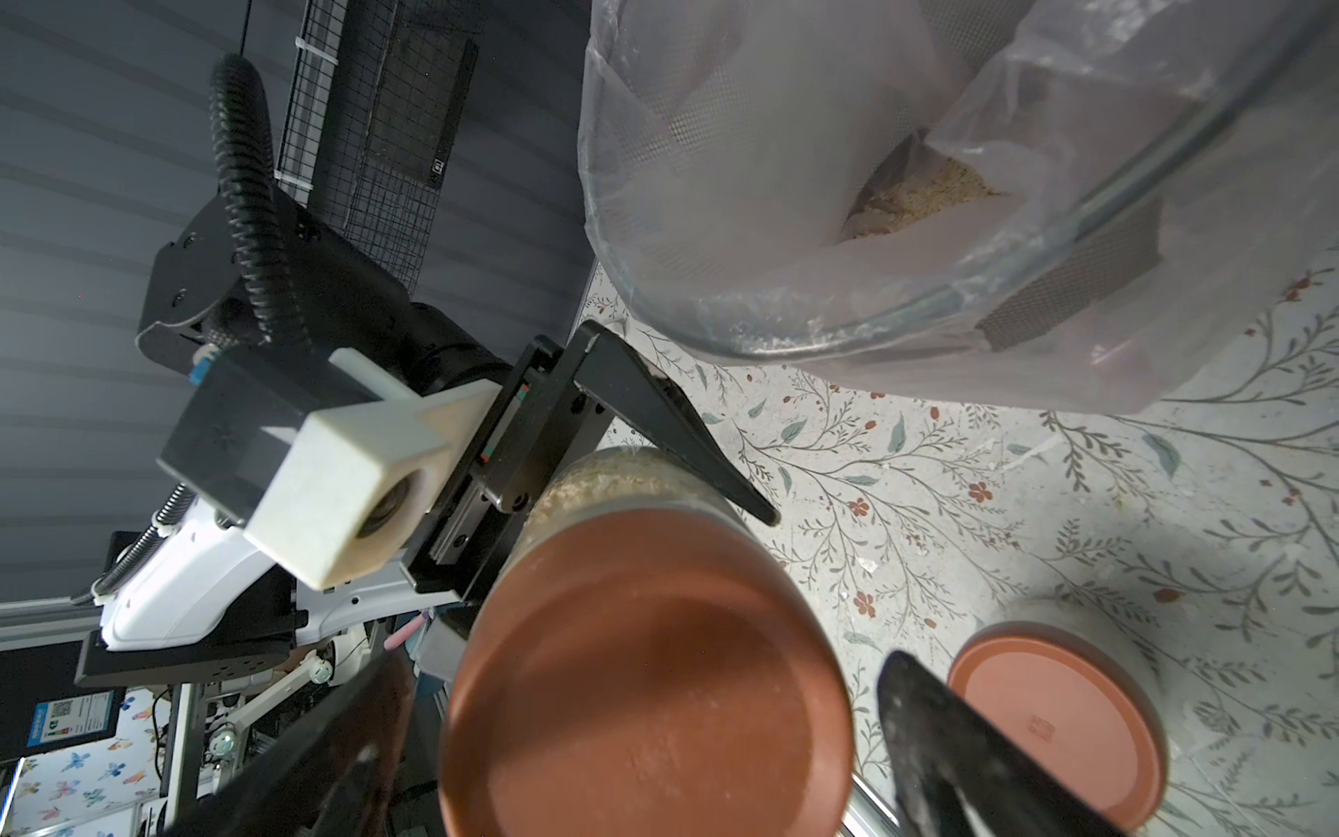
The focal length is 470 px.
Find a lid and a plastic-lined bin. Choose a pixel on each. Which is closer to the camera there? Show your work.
Lid: at (646, 681), depth ≈ 8.5 cm
Plastic-lined bin: at (761, 217), depth ≈ 31.6 cm
Compare the depths: 8.5 < 31.6
Answer: lid
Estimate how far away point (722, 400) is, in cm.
52.5
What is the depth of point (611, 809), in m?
0.09
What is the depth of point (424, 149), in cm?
47.4
